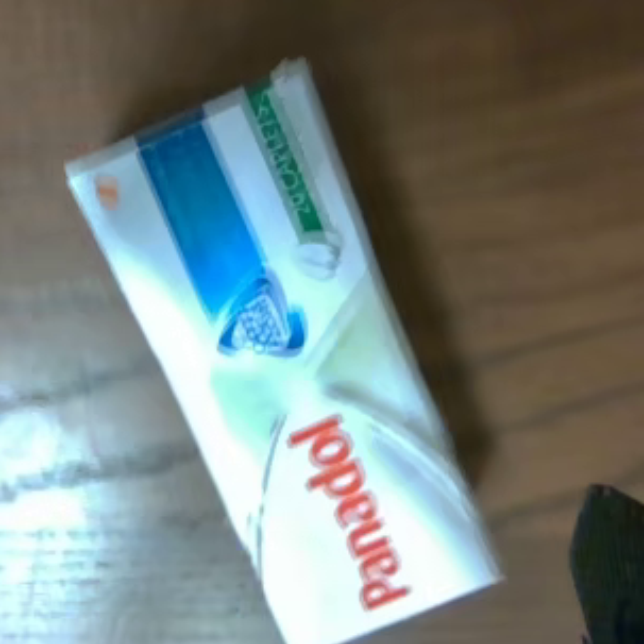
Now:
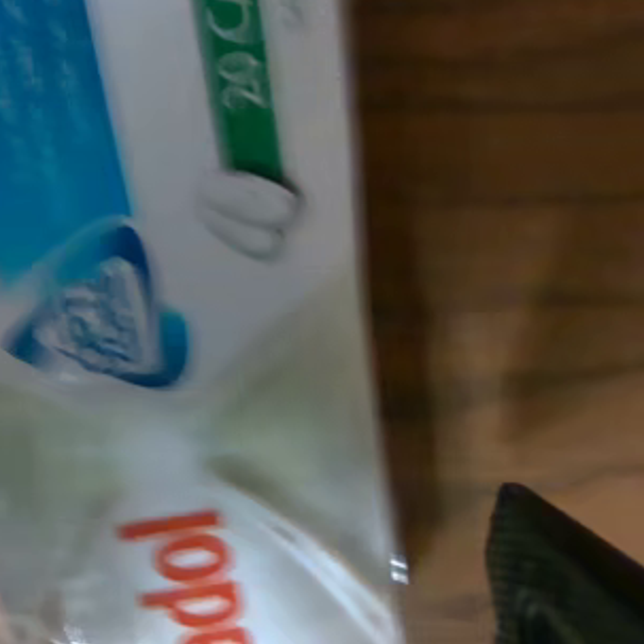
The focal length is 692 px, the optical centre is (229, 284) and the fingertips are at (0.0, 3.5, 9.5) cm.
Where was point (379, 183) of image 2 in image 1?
[397, 246]
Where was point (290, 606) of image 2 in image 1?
[389, 471]
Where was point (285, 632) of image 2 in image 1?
[392, 490]
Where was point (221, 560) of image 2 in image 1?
[346, 446]
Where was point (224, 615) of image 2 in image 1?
[355, 484]
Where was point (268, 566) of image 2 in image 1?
[372, 445]
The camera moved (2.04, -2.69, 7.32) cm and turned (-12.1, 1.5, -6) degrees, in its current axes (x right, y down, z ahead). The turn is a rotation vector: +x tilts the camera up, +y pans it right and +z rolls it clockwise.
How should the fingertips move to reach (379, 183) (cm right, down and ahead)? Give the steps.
In image 1: (397, 246)
Lens distortion: small
Corrected for the turn = (397, 246) rotated by (12.1, -1.5, 6) degrees = (394, 114)
Parallax in y = 114 - 183 = -69 px
Pixels from centre = 114 - 284 = -170 px
Depth = (focal length × move down - pixels from centre × move ahead) / parallax = (692 × (-2.69) - (-170) × 7.32) / (-69) = (-1861.48 - (-1244.4)) / (-69) = -617.08 / (-69) = 8.9 cm
Right of the camera = (x - centre x) × depth / focal length = (379 - 229) × 8.9 / 692 = 1.9 cm
Down from the camera = (y - centre y) × depth / focal length = (183 - 284) × 8.9 / 692 = -1.3 cm
Offset = (right, down, depth) - fingertips = (1.9, -1.3, 8.9) - (0.0, 3.5, 9.5) = (1.9, -4.8, -0.6) cm
Is that point where the fingertips would close? no
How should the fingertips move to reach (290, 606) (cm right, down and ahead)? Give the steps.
In image 1: (389, 471)
Lens distortion: small
Corrected for the turn = (389, 471) rotated by (12.1, -1.5, 6) degrees = (353, 334)
Parallax in y = 334 - 606 = -272 px
Pixels from centre = 334 - 284 = 50 px
Depth = (focal length × move down - pixels from centre × move ahead) / parallax = (692 × (-2.69) - 50 × 7.32) / (-272) = (-1861.48 - 366) / (-272) = -2227.48 / (-272) = 8.2 cm
Right of the camera = (x - centre x) × depth / focal length = (290 - 229) × 8.2 / 692 = 0.7 cm
Down from the camera = (y - centre y) × depth / focal length = (606 - 284) × 8.2 / 692 = 3.8 cm
Offset = (right, down, depth) - fingertips = (0.7, 3.8, 8.2) - (0.0, 3.5, 9.5) = (0.7, 0.3, -1.3) cm
Is that point where the fingertips would close? yes
